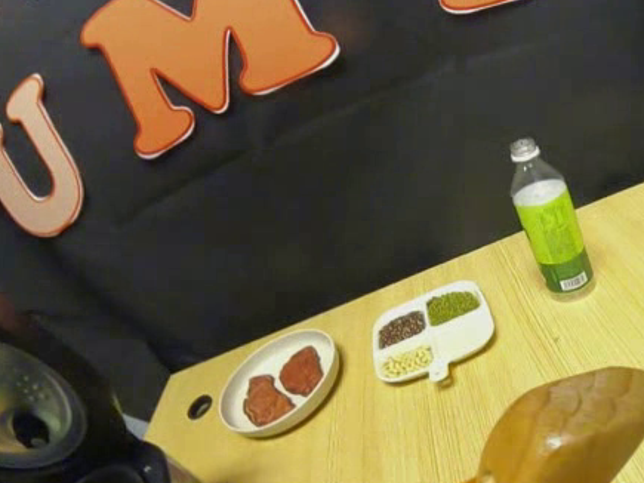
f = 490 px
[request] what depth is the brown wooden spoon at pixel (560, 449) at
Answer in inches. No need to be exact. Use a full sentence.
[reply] Looking through the camera, the brown wooden spoon at pixel (560, 449) is about 3 in away.
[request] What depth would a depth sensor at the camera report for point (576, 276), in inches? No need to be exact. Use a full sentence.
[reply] Relative to the camera, point (576, 276) sits at a depth of 18 in.
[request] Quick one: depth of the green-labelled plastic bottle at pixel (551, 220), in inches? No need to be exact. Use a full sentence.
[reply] The green-labelled plastic bottle at pixel (551, 220) is at a depth of 18 in.
